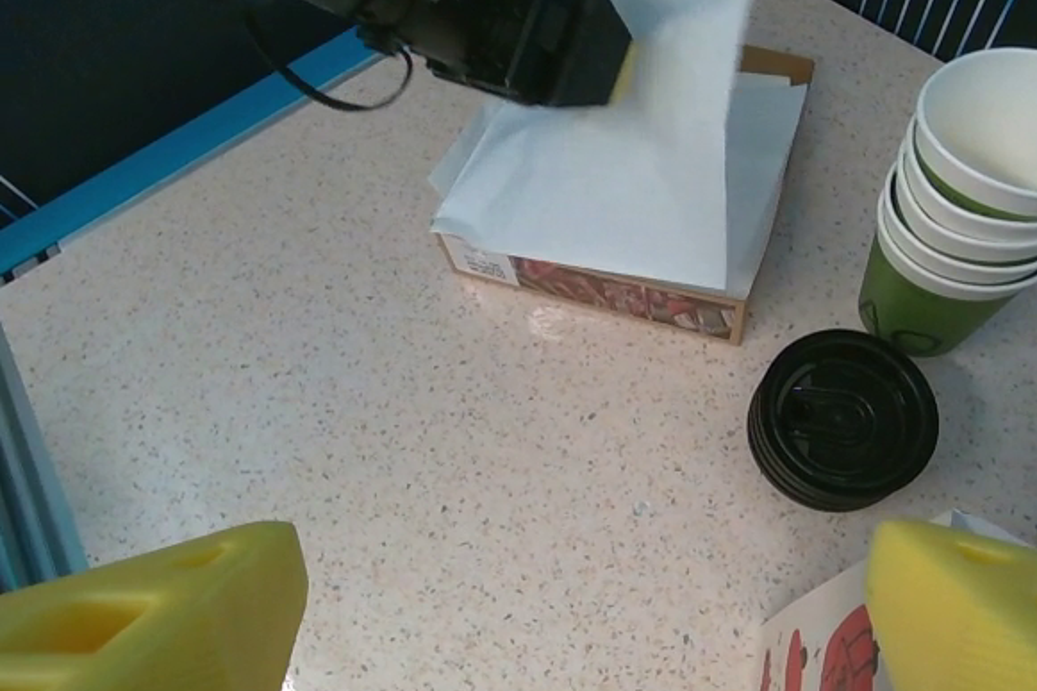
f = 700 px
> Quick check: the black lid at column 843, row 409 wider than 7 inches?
no
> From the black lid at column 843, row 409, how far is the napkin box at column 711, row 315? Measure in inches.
roughly 3.7 inches
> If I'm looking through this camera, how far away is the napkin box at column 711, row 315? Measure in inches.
roughly 16.9 inches
